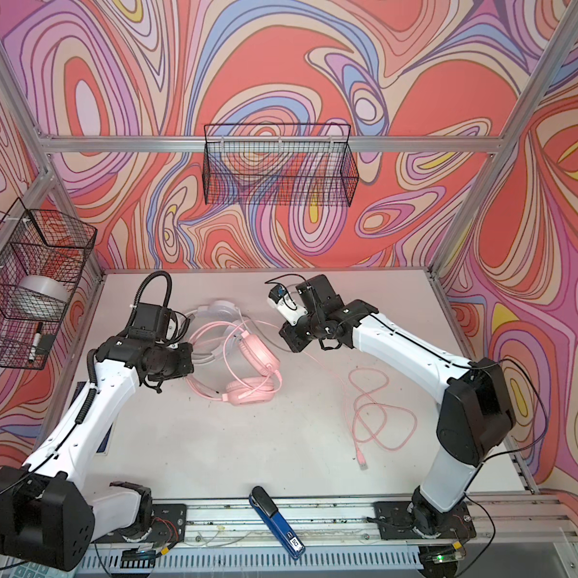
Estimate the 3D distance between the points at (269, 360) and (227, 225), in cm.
57.6
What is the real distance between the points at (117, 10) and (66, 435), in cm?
83.7
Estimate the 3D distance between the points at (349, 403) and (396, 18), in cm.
90.1
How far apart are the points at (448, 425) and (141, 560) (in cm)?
65.6
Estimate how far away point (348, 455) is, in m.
0.843
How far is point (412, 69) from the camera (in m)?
0.832
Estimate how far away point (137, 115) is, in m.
0.894
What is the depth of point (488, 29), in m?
0.771
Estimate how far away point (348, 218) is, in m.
1.140
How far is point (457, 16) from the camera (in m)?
0.758
